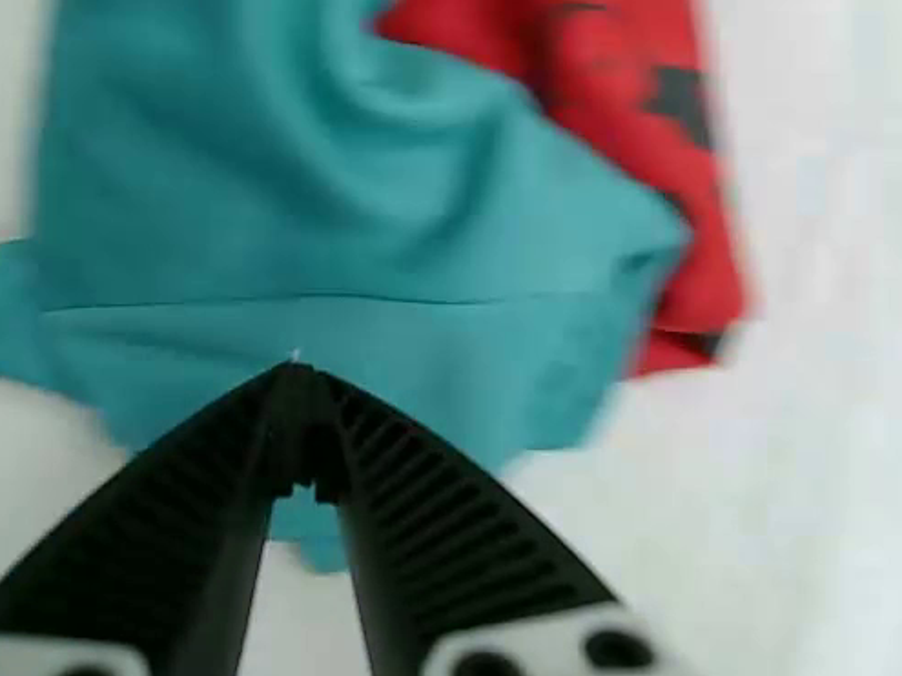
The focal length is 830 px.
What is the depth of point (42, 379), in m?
0.232
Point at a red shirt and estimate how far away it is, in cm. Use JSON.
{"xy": [558, 19], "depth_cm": 19.3}
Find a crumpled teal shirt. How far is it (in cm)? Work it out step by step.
Position in the image: (307, 184)
Opposite edges: (47, 51), (655, 293)
Size in pixels = sqrt((655 - 47)^2 + (293 - 51)^2) = 654 px
Real size: about 16.8 cm
Depth = focal length * real size / size in pixels = 830 * 16.8 / 654 = 21.3 cm
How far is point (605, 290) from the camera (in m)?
0.189
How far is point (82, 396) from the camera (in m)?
0.231
